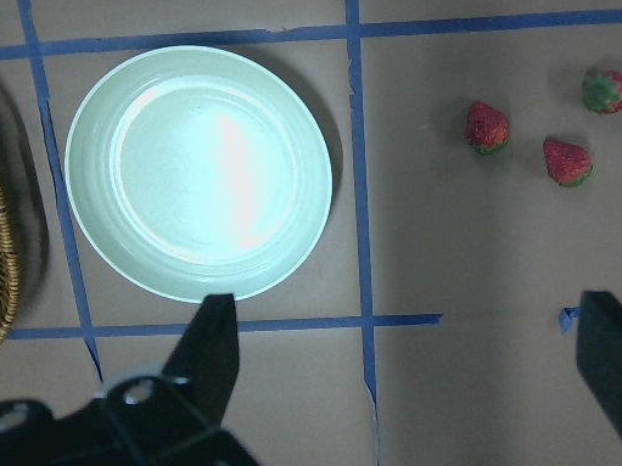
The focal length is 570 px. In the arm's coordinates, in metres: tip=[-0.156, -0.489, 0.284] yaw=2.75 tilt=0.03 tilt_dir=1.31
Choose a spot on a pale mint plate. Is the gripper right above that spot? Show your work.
Pale mint plate: at (200, 164)
Going straight down, the gripper lands at: (387, 136)
Offset right in the image ≈ -0.143 m
Offset up in the image ≈ -0.018 m
Image right, in the arm's axes = (cos(yaw), sin(yaw)) = (cos(2.75), sin(2.75)) = (-0.924, 0.382)
Image up, in the arm's axes = (-sin(yaw), cos(yaw)) = (-0.382, -0.924)
Move = offset right × image right + offset up × image up = -0.143 × (-0.924, 0.382) + (-0.018) × (-0.382, -0.924) = (0.139, -0.038) m
New position = tip + move = (-0.156, -0.489) + (0.139, -0.038) = (-0.017, -0.527) m
Length of the move = √(0.139² + (-0.038)²) = 0.144 m
Lined up (within 0.02 m)? 0.144 ≥ 0.02, so no
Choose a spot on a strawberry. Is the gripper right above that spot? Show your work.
Strawberry: at (486, 124)
Going straight down, the gripper lands at: (387, 136)
Offset right in the image ≈ 0.070 m
Offset up in the image ≈ 0.012 m
Image right, in the arm's axes = (cos(yaw), sin(yaw)) = (cos(2.75), sin(2.75)) = (-0.924, 0.382)
Image up, in the arm's axes = (-sin(yaw), cos(yaw)) = (-0.382, -0.924)
Move = offset right × image right + offset up × image up = 0.070 × (-0.924, 0.382) + 0.012 × (-0.382, -0.924) = (-0.069, 0.016) m
New position = tip + move = (-0.156, -0.489) + (-0.069, 0.016) = (-0.225, -0.473) m
Length of the move = √((-0.069)² + 0.016²) = 0.071 m
Lined up (within 0.02 m)? 0.071 ≥ 0.02, so no
